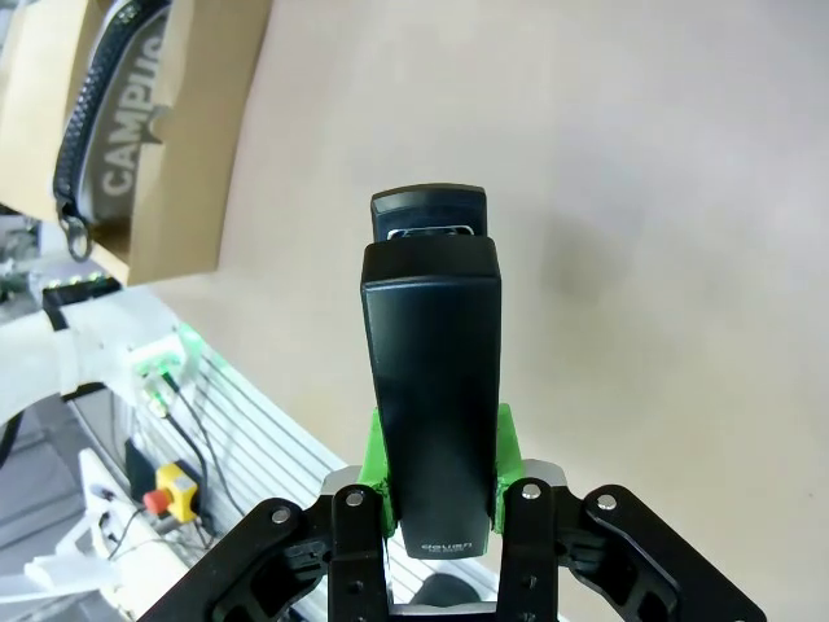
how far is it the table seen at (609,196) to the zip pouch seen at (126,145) 37.7 centimetres
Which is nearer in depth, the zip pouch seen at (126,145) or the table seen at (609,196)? the table
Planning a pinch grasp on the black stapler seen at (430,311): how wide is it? 2.8 centimetres
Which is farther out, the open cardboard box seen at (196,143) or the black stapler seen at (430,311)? the open cardboard box
